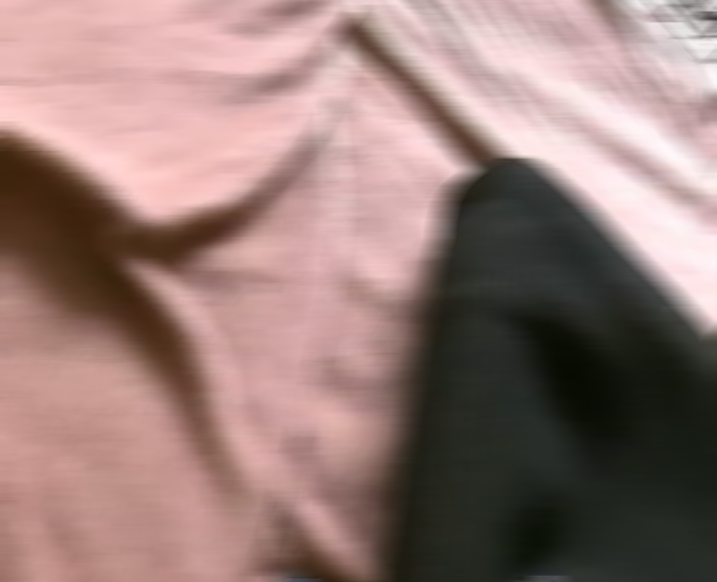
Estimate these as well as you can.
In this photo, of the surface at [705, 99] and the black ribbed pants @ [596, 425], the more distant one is the surface at [705, 99].
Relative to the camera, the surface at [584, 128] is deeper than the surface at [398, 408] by 113 mm.
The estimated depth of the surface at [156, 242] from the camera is 126 mm.
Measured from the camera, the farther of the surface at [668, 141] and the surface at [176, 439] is the surface at [668, 141].
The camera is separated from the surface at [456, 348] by 134 mm.
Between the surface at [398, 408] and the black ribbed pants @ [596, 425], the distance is 55 mm.
